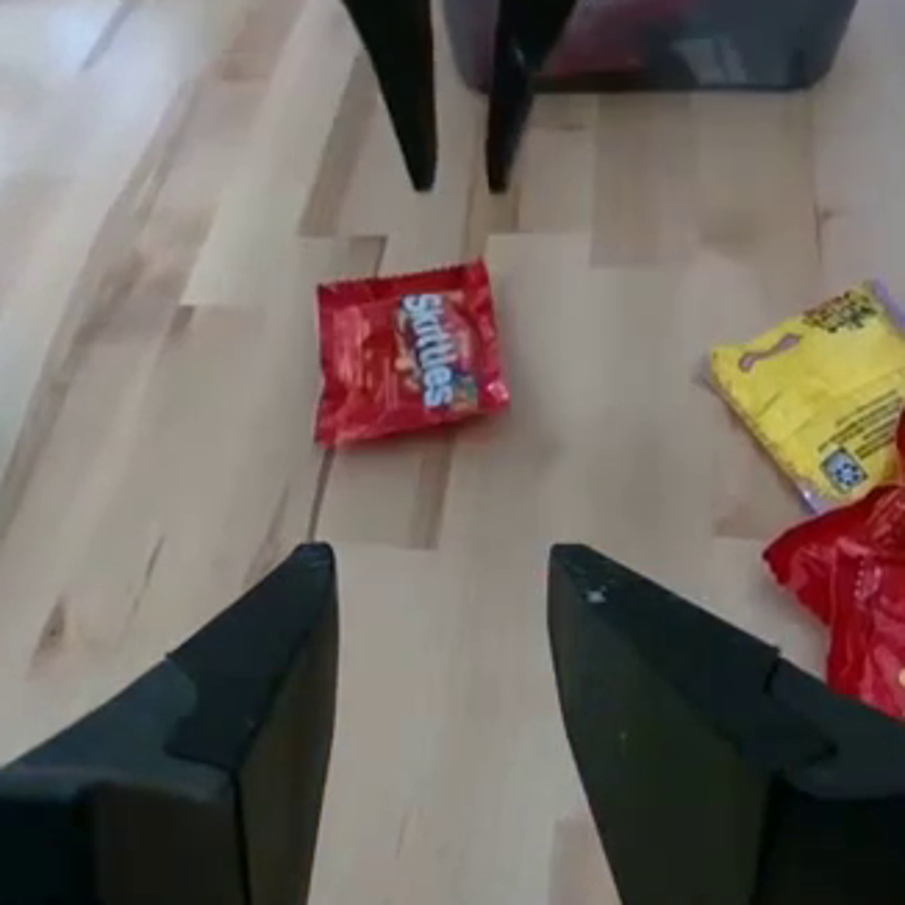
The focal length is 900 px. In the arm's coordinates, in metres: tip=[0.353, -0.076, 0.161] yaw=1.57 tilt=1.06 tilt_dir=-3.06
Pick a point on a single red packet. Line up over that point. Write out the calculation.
Single red packet: at (409, 353)
Where the gripper would land: (491, 901)
Error right in the image ~ -0.014 m
Error up in the image ~ 0.180 m
Image right, in the arm's axes = (cos(yaw), sin(yaw)) = (cos(1.57), sin(1.57)) = (0.001, 1.000)
Image up, in the arm's axes = (-sin(yaw), cos(yaw)) = (-1.000, 0.001)
Move = error right * image right + error up * image up = -0.014 * (0.001, 1.000) + 0.180 * (-1.000, 0.001) = (-0.180, -0.014) m
New position = tip + move = (0.353, -0.076) + (-0.180, -0.014) = (0.173, -0.090) m
Length of the move = sqrt((-0.180)**2 + (-0.014)**2) = 0.181 m
Lined up already (within 0.02 m)? 0.181 >= 0.02, so no
